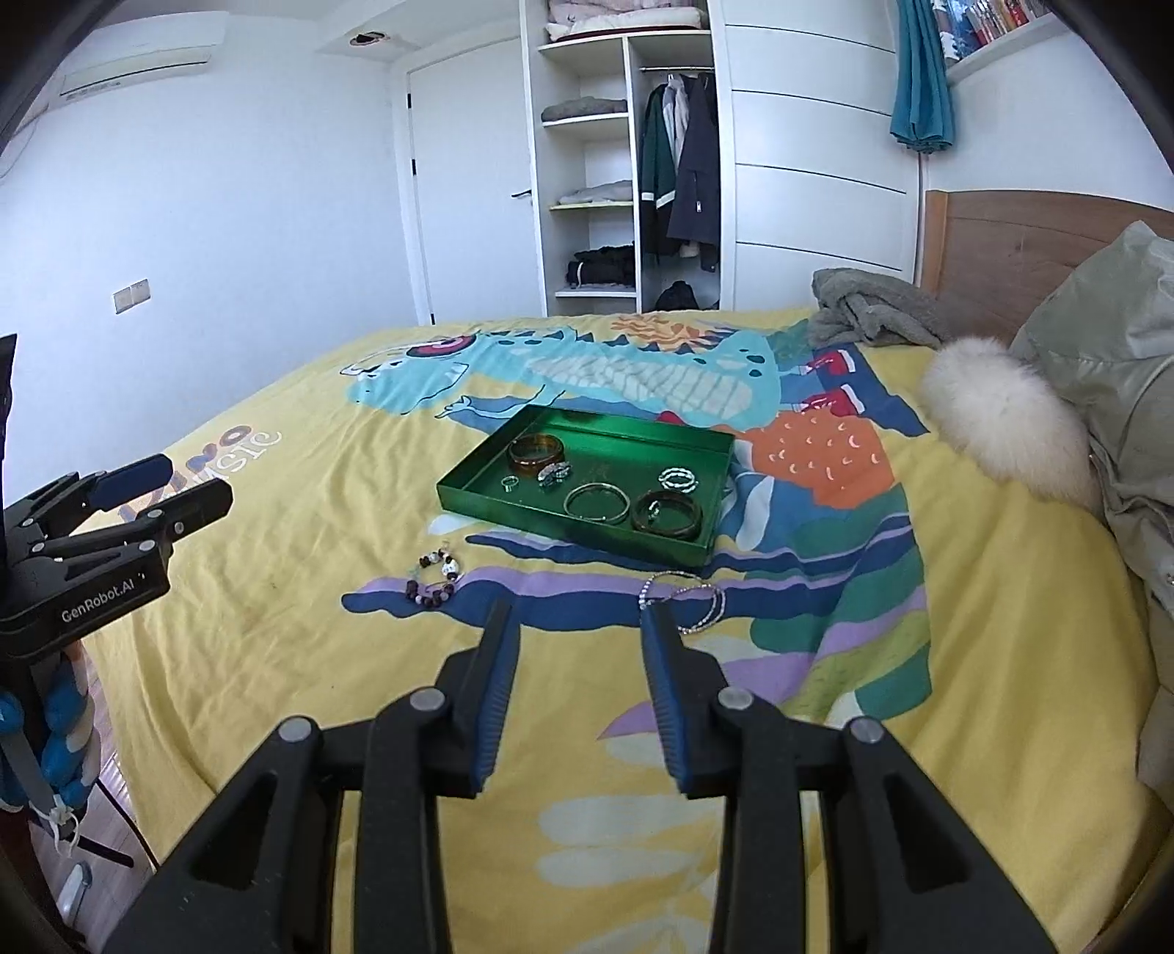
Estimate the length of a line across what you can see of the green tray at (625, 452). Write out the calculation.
Actual span ≈ 31.2 cm
Opposite edges: (469, 454), (721, 505)
Span in the image = sqrt((721 - 469)^2 + (505 - 454)^2) = 257 px
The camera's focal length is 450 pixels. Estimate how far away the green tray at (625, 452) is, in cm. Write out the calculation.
Depth = focal length * actual span / span in the image = 450 * 31.2 / 257 = 54.6 cm
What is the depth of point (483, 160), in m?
1.915
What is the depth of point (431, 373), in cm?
91.7
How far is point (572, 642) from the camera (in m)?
0.355
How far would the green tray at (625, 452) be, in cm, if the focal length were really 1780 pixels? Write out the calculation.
Depth = focal length * actual span / span in the image = 1780 * 31.2 / 257 = 216.1 cm
